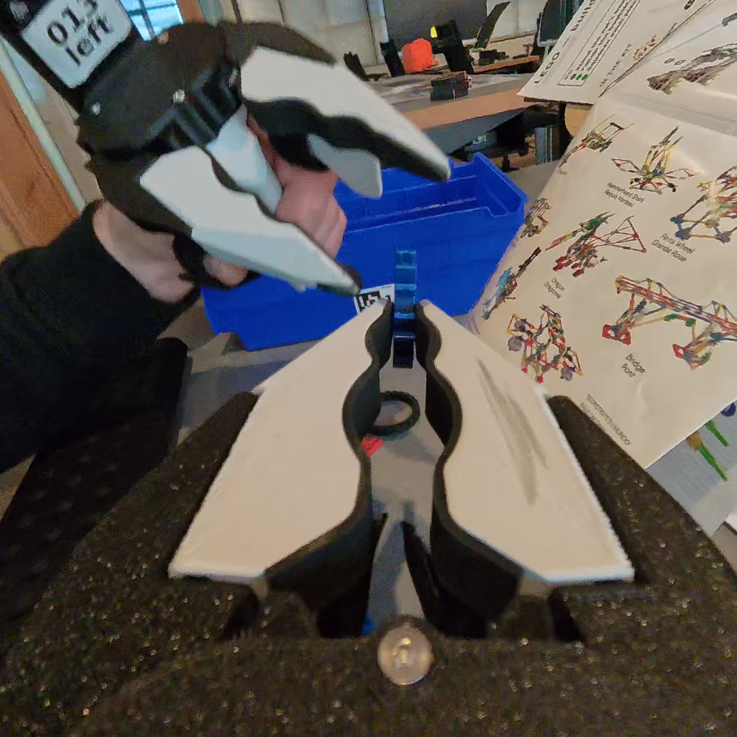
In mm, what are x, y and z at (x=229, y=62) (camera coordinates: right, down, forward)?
(-57, -129, 199)

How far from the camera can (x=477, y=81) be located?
3.239 feet

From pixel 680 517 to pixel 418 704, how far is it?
0.05 m

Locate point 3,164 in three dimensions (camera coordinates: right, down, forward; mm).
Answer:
(-465, -265, 640)

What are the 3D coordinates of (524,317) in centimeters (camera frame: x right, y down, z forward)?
(7.3, -2.4, 21.0)

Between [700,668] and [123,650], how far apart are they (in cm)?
6.7

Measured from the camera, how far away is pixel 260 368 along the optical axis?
0.44 meters

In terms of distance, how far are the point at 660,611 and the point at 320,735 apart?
0.04 meters

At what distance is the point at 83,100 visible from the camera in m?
0.21

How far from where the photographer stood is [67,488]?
32.2 centimetres

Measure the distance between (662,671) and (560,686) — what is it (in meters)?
0.01

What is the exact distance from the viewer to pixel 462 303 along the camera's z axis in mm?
434

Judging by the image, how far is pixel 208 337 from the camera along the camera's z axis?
0.51m

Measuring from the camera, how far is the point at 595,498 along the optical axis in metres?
0.07

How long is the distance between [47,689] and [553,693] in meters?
0.06

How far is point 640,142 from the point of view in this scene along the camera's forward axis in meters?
0.20

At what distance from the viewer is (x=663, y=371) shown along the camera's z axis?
0.15 meters
